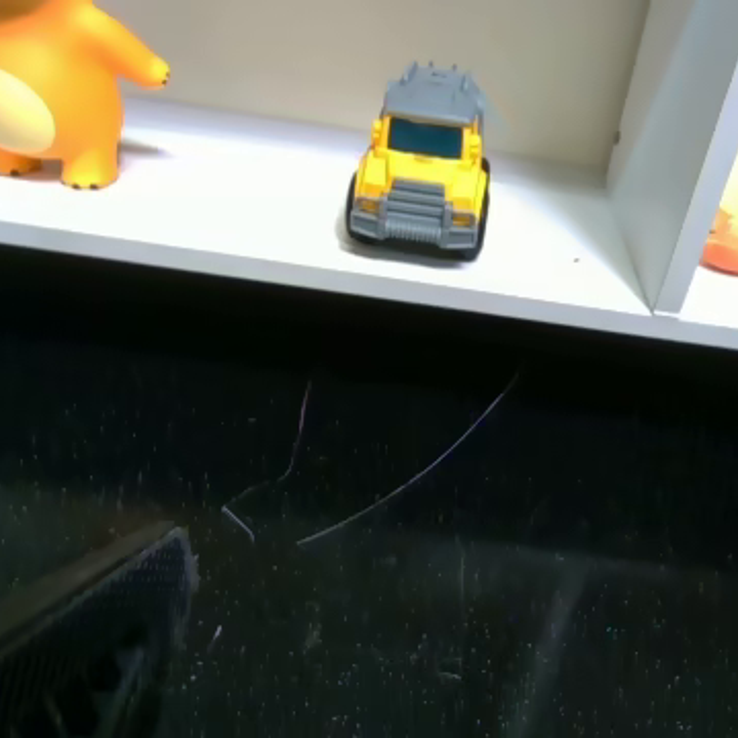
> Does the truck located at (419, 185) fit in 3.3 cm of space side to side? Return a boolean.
False
